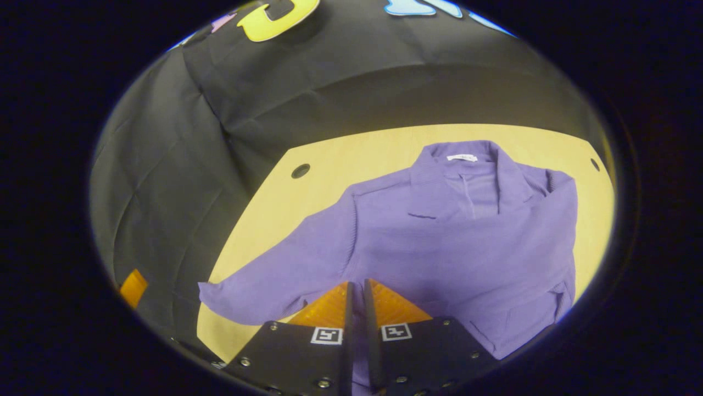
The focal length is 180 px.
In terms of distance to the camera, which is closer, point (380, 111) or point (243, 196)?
point (380, 111)

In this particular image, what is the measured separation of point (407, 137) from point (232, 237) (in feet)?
1.62

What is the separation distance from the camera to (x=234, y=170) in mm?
682

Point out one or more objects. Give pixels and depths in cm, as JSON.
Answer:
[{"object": "wooden table", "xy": [329, 159], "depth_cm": 40.8}, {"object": "purple collared garment", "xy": [456, 236], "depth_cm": 17.6}]

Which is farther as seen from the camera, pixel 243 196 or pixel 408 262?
pixel 243 196

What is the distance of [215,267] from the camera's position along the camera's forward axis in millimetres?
309

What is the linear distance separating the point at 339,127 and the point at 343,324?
492mm

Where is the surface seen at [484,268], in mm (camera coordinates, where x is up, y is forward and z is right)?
(-79, 136, 140)

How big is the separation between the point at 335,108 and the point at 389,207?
336 millimetres

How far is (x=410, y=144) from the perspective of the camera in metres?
0.34

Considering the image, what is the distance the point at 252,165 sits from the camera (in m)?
0.72

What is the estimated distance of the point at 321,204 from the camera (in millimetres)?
315

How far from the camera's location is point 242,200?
748 mm

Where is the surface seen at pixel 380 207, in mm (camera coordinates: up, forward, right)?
(-8, 257, 41)

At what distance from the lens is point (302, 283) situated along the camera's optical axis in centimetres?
20.5

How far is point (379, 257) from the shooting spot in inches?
7.82

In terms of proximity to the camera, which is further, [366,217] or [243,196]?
[243,196]

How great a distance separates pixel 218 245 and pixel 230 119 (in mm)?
623
